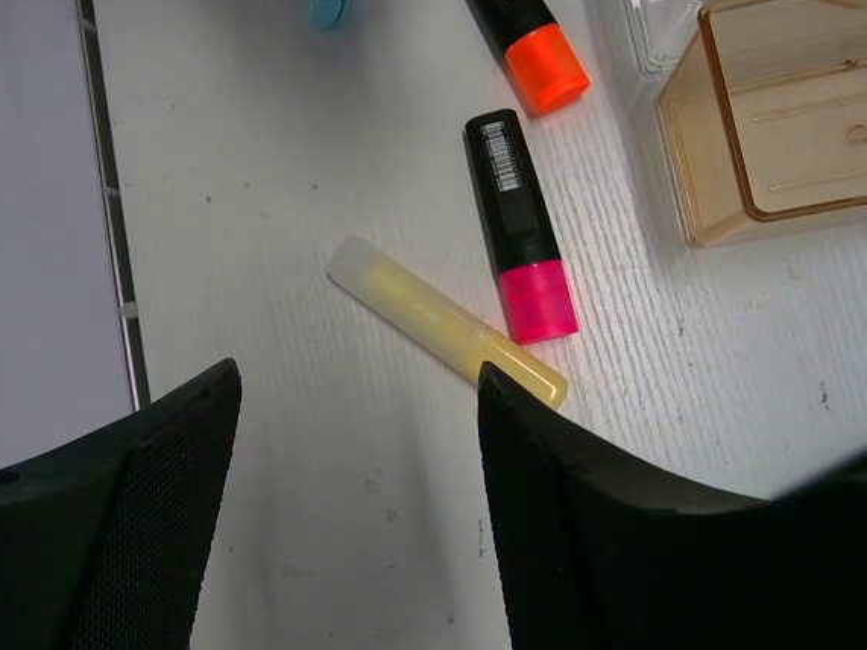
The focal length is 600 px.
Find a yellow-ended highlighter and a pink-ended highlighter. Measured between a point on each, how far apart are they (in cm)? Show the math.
Yellow-ended highlighter: at (383, 284), depth ≈ 26.2 cm
Pink-ended highlighter: at (524, 254), depth ≈ 25.3 cm
Offset in the image plane ≈ 6.1 cm
Depth offset = 26.2 - 25.3 = 0.9 cm
Distance = √(offset in the image plane² + depth offset²) = √(6.1² + 0.9²) = 6.2 cm
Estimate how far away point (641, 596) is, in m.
0.058
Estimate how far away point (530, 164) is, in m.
0.261
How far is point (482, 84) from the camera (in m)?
0.279
